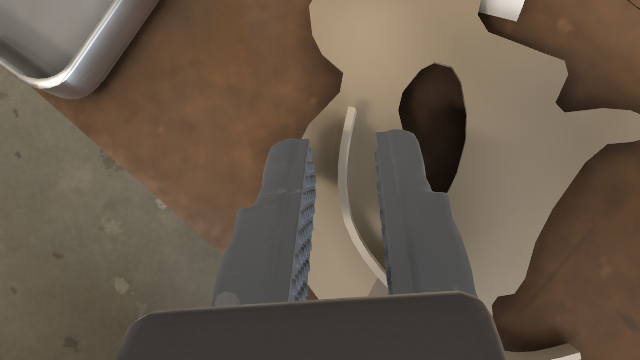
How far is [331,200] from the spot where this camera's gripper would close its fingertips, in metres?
0.03

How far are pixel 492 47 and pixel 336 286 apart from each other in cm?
9.0

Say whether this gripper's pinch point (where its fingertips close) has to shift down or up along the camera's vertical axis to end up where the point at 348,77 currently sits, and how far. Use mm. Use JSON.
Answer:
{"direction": "up", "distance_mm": 28}

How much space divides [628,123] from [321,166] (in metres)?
0.10

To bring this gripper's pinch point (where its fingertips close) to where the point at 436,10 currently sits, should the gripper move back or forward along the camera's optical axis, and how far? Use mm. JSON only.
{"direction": "forward", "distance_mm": 22}

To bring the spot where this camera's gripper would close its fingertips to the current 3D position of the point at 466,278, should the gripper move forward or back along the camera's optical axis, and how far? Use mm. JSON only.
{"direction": "back", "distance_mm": 67}

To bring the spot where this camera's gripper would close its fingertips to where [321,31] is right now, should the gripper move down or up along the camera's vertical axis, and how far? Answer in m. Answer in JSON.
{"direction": "up", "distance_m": 0.043}

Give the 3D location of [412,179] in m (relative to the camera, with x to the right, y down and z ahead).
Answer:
(0.021, 0.000, 0.135)

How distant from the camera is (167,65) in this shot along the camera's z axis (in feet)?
0.69

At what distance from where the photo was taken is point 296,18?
0.678ft

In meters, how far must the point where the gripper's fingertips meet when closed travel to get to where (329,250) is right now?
0.04

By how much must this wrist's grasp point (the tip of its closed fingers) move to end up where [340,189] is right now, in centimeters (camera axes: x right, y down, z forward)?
(-0.1, 0.8, 1.2)

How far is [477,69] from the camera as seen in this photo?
0.606 feet

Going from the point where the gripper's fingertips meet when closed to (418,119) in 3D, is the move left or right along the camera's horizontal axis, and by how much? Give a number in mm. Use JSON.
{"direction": "right", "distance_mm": 26}

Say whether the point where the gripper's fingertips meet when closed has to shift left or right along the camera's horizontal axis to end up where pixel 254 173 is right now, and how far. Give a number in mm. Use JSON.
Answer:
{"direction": "left", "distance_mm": 30}

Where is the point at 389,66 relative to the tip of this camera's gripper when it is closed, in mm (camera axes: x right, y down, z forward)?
(15, -31, 23)

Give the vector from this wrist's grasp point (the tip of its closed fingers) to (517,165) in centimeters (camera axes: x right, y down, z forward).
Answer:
(5.4, 0.1, 1.5)

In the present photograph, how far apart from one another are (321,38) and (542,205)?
8.8cm

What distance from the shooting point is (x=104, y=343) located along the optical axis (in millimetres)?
842

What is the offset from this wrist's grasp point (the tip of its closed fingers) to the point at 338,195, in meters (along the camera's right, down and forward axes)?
(-0.001, 0.010, 0.021)
